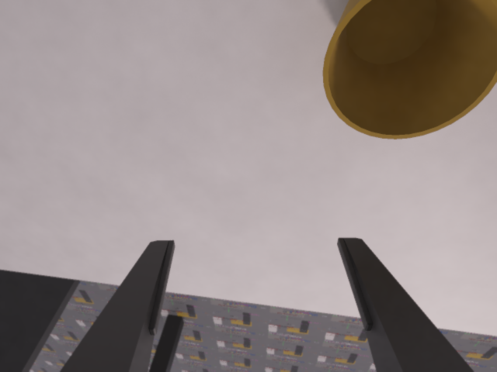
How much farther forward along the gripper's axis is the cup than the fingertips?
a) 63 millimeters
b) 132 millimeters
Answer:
b) 132 millimeters
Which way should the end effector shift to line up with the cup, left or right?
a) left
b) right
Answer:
b) right
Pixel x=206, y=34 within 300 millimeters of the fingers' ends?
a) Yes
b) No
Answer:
a) Yes
